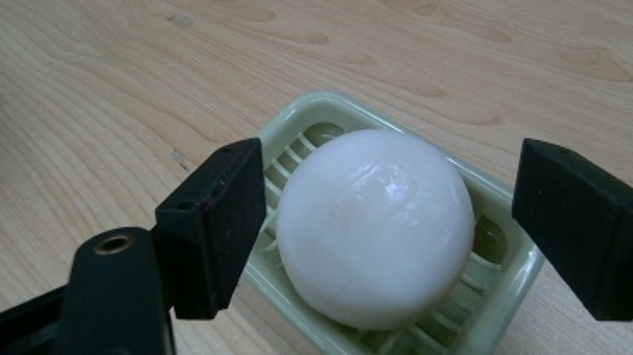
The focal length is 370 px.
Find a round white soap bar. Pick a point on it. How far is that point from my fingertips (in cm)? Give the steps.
Where the fingertips would meet: pixel (388, 171), depth ≈ 11.2 cm
Round white soap bar: pixel (376, 210), depth ≈ 11.7 cm
Forward = object depth − fingertip depth = 11.7 − 11.2 = 0.5 cm
Right of the fingertips ≈ -0.4 cm
Down from the fingertips ≈ 1.3 cm
Straight-line distance = √(forward² + right² + down²) = √(0.5² + (-0.4)² + 1.3²) = 1.4 cm
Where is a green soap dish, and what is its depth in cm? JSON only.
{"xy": [464, 325], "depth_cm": 12.0}
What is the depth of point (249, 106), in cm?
21.7
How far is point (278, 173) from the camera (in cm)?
17.0
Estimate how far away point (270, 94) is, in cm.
22.0
